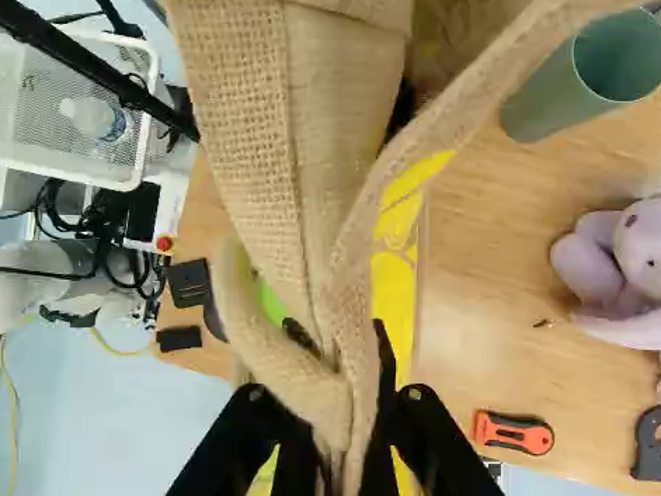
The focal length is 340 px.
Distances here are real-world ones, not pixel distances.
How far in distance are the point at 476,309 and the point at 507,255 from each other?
8.9 centimetres

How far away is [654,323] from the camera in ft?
1.08

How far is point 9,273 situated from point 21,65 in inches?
16.99

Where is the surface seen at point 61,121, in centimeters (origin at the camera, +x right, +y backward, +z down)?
(-49.7, -61.3, -23.2)

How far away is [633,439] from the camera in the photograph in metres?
0.47

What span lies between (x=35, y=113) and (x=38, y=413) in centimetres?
130.9

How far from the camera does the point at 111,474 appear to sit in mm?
1299

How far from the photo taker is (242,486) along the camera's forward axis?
0.363 feet

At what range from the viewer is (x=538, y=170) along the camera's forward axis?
0.47 metres

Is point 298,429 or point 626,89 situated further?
point 626,89

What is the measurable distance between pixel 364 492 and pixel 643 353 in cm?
58.3

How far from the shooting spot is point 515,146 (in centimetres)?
46.8

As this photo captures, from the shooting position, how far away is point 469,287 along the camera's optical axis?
481 mm

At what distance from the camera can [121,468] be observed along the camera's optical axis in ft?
4.25

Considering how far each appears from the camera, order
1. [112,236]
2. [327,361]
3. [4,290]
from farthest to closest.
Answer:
1. [112,236]
2. [4,290]
3. [327,361]

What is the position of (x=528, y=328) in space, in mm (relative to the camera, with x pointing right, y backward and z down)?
(283, -478, 115)

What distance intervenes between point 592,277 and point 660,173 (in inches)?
7.50

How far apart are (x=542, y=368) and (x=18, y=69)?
1030 millimetres

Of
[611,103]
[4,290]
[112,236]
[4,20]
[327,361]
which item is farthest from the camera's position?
[112,236]

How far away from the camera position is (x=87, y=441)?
1303 mm

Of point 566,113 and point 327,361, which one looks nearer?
point 327,361

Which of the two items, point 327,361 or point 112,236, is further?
point 112,236

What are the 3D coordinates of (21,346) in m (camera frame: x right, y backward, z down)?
(-1.231, -1.313, 0.392)
